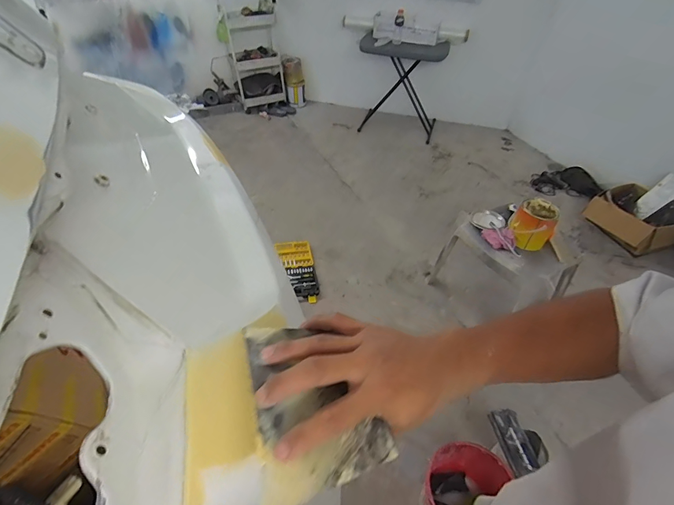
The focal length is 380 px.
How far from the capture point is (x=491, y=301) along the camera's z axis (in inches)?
74.66

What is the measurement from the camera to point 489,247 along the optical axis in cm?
164.7

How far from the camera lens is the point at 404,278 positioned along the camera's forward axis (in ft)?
7.076

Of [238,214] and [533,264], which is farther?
[533,264]

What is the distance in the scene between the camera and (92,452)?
10.72 inches

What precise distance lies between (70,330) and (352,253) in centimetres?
193.4

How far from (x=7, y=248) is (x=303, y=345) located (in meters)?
0.207

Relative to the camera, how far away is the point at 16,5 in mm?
633

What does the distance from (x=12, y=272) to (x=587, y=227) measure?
8.993 ft

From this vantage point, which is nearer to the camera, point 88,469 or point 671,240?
point 88,469

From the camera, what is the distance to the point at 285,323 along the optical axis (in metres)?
0.420

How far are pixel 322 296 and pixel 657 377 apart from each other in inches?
65.75

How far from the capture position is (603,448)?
35.7cm

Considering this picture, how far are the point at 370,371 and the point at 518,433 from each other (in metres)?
1.277

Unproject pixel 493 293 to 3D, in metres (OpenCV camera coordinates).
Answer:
(0.794, 0.209, 1.947)

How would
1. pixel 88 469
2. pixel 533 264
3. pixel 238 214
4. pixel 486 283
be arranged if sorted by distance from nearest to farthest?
pixel 88 469 < pixel 238 214 < pixel 533 264 < pixel 486 283

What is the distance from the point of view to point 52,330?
296 millimetres

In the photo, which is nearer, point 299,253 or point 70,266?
point 70,266

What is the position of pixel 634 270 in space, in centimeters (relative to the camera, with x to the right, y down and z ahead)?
(170.9, 10.1, 221.0)

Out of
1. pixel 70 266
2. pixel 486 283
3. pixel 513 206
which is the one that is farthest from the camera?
pixel 486 283

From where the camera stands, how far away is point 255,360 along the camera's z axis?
31.8cm

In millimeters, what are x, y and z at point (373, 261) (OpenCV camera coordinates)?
(206, 51, 2194)

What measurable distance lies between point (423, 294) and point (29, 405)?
1.723 meters
